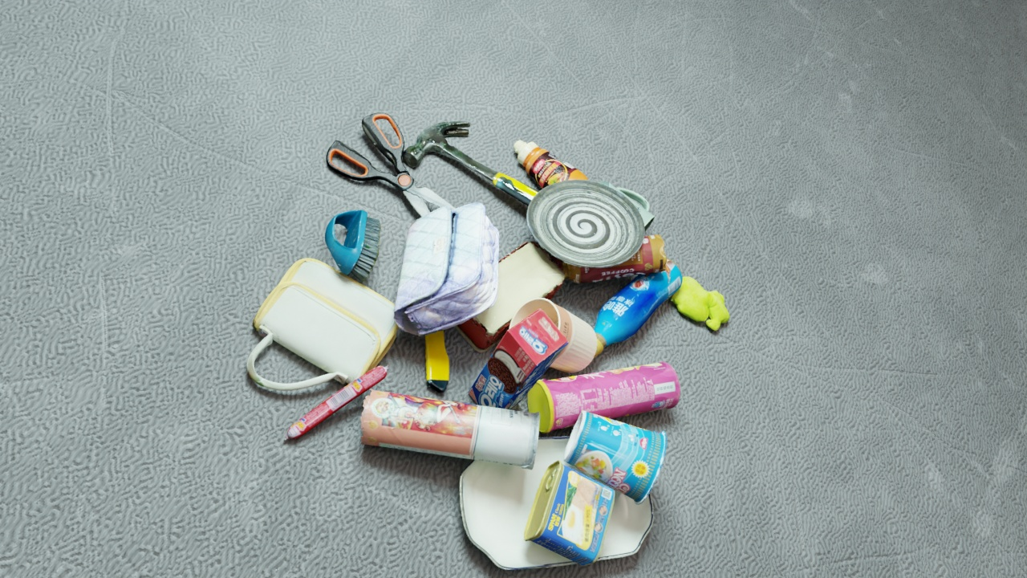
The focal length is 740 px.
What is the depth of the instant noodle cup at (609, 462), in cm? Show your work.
Edges: (568, 438), (660, 470)
Real span across the view ~ 12.4 cm
Span in pixels = sqrt((660 - 568)**2 + (470 - 438)**2) = 97 px
Distance = focal length * real span / span in pixels = 740 * 12.4 / 97 = 94.6 cm
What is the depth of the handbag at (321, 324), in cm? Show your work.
Edges: (252, 325), (396, 325)
Real span across the view ~ 18.5 cm
Span in pixels = 396 - 252 = 144 px
Distance = focal length * real span / span in pixels = 740 * 18.5 / 144 = 95.1 cm
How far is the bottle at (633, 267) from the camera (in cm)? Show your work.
Edges: (565, 277), (664, 247)
Real span across the view ~ 15.7 cm
Span in pixels = sqrt((664 - 565)**2 + (277 - 247)**2) = 103 px
Distance = focal length * real span / span in pixels = 740 * 15.7 / 103 = 112.8 cm
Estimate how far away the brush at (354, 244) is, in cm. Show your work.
Edges: (362, 210), (362, 283)
Real span across the view ~ 9.9 cm
Span in pixels = 283 - 210 = 73 px
Distance = focal length * real span / span in pixels = 740 * 9.9 / 73 = 100.4 cm
